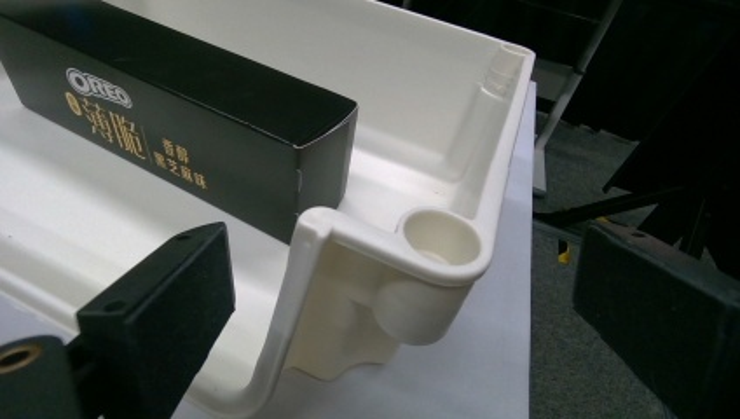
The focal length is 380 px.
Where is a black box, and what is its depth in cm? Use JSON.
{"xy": [232, 128], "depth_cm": 14.4}
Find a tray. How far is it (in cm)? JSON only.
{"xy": [353, 292], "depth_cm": 8.5}
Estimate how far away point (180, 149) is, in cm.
16.7
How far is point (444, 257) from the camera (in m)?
0.083
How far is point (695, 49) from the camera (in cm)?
170.7
